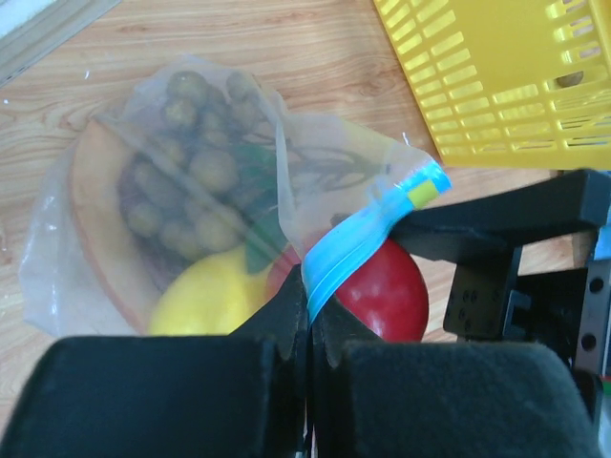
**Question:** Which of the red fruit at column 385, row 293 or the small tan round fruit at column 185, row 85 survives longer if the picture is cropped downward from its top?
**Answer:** The red fruit

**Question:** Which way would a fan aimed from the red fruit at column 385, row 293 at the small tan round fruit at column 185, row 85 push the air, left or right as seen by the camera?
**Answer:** Left

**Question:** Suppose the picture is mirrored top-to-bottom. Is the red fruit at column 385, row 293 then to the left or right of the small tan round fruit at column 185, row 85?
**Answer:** Right

